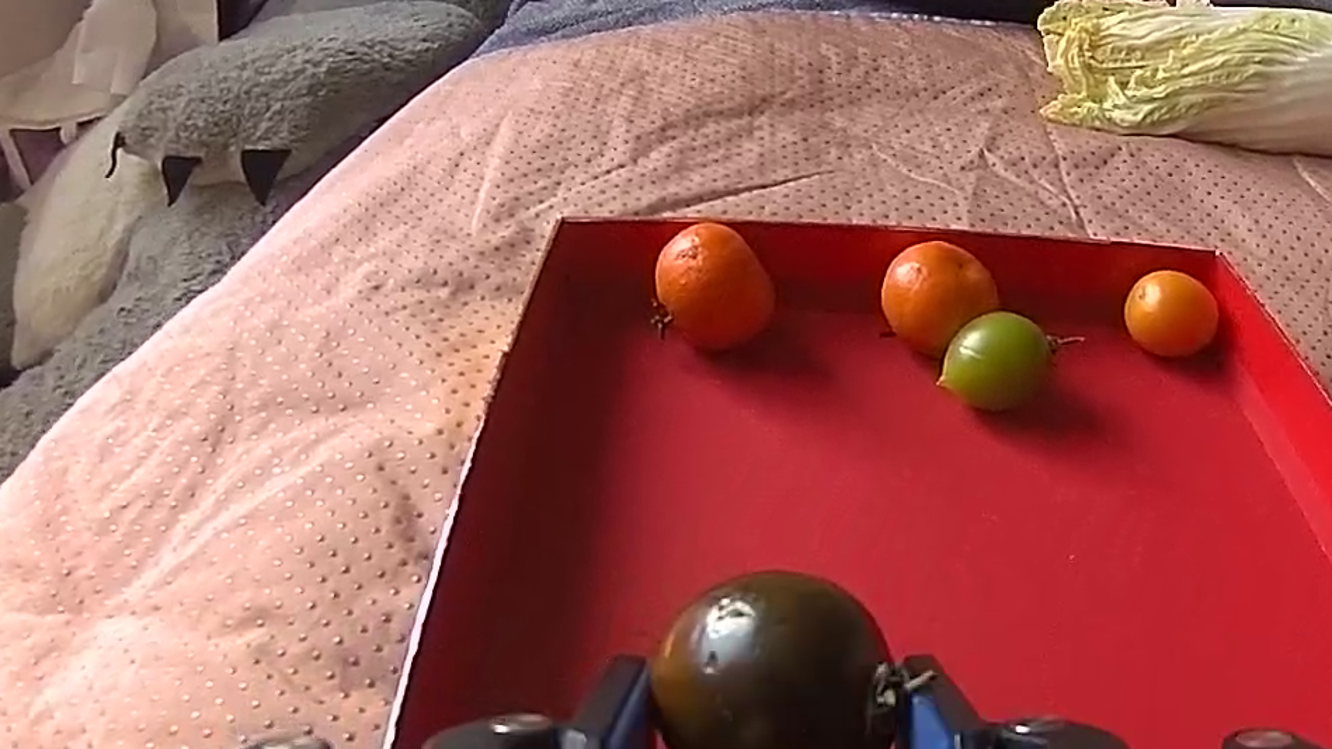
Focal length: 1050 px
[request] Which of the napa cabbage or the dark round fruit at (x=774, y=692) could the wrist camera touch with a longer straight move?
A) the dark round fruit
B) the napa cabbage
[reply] B
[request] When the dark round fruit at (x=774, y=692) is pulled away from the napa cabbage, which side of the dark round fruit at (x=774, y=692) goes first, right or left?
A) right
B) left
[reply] B
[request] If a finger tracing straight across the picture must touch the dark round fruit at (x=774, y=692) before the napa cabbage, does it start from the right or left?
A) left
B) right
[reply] A
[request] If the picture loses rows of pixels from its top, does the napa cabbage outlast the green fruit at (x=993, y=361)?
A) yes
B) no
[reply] B
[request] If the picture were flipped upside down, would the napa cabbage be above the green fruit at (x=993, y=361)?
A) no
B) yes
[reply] A
